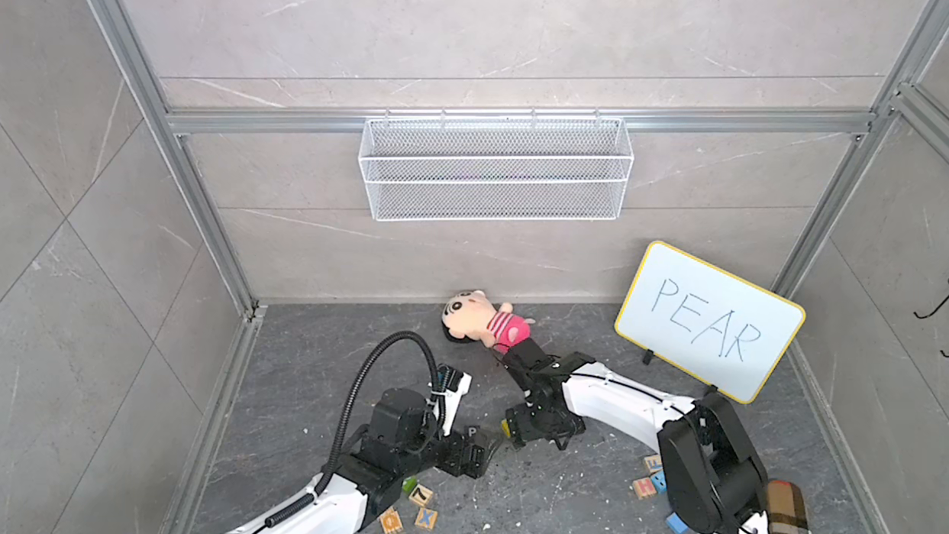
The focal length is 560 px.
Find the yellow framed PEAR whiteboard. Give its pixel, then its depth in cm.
(735, 336), 101.9 cm
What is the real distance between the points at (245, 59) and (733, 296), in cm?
90.3
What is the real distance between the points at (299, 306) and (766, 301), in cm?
93.6
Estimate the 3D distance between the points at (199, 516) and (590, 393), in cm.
68.8
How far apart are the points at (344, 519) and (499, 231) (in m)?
0.704
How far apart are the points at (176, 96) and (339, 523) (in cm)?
77.7
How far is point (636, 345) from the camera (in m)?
1.141
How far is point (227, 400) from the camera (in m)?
1.100
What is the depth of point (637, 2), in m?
0.810
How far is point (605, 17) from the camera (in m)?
0.826
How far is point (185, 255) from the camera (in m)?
1.051
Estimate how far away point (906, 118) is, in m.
0.865
